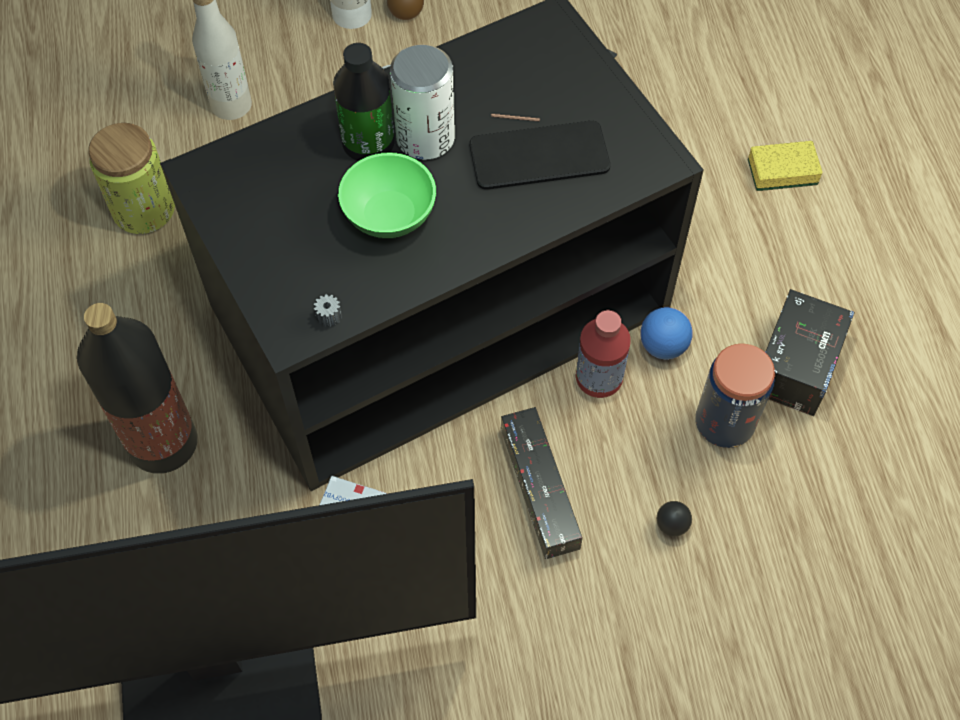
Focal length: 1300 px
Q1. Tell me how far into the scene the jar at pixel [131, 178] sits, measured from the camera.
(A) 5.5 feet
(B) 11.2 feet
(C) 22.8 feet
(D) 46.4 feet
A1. A

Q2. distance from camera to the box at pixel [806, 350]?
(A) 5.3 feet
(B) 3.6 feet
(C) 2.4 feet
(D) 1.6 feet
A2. A

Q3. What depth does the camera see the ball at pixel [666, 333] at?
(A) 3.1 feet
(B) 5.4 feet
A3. B

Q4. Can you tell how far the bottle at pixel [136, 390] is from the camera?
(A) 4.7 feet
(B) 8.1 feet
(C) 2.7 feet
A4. A

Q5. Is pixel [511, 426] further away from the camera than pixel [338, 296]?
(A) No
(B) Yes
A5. B

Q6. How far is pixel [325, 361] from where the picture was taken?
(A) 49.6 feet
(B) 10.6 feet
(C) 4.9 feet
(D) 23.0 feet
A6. C

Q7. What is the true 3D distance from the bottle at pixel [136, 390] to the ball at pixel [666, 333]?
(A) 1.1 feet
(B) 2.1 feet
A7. B

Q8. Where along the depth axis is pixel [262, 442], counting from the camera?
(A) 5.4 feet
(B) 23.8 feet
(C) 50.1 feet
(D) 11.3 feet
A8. A

